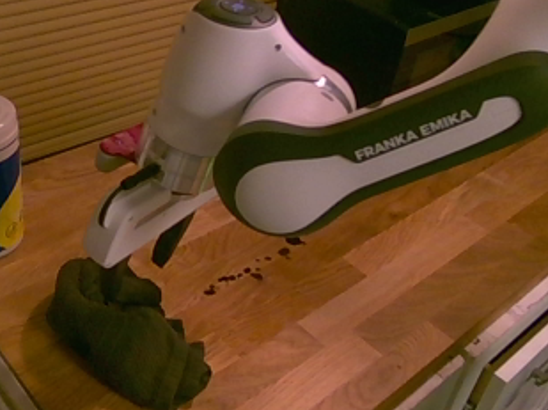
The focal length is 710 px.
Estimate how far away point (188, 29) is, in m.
0.59
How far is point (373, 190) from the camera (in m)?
0.52
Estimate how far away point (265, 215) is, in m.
0.54
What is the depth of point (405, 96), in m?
0.50
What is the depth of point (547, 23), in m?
0.48
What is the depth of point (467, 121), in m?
0.48
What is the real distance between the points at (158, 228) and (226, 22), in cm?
23.2
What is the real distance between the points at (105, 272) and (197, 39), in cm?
28.4
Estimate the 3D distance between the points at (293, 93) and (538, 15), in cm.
18.6
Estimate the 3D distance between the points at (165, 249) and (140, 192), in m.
0.18
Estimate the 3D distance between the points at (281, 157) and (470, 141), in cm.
13.1
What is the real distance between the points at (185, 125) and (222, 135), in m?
0.04
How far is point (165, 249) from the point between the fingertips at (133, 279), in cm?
5.0
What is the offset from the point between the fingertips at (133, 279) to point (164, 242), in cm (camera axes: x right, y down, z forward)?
3.4, -4.1, 0.9
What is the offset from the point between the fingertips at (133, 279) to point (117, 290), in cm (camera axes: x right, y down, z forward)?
-1.4, 0.1, -5.5
